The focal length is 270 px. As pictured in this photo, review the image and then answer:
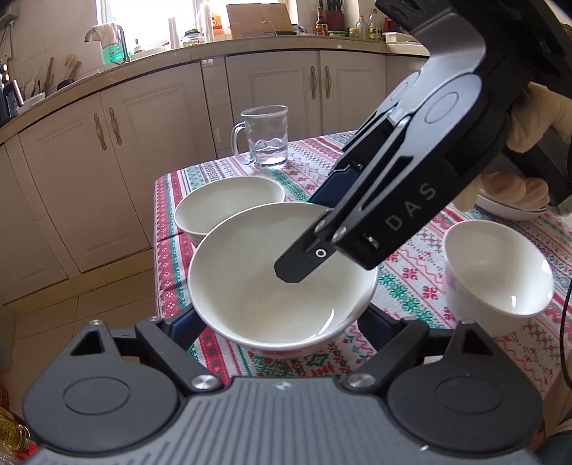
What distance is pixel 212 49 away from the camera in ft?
2.295

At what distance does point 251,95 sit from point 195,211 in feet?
2.615

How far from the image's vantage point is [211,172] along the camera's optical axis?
0.456 metres

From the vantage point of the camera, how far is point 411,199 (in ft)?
0.242

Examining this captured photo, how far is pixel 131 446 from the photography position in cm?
3.3

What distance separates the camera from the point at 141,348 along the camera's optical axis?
8.2 cm

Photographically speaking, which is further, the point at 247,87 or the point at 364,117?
the point at 364,117

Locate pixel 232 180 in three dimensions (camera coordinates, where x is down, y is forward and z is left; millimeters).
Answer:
(-70, 298, 58)

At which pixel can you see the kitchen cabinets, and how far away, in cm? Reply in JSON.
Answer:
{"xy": [272, 93], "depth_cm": 91.2}

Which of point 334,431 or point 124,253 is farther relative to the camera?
point 124,253

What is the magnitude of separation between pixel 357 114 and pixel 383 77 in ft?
0.810

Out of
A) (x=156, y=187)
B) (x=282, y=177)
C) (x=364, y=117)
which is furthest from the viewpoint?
(x=364, y=117)

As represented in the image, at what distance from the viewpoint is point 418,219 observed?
76 millimetres

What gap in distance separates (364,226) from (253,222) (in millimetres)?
111

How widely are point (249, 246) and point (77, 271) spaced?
1177 millimetres

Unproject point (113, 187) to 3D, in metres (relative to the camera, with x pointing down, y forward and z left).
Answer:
(-0.201, 0.841, 0.637)

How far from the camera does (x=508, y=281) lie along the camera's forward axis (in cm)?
18.6

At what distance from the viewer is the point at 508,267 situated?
7.42 inches

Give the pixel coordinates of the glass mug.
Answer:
(265,138)
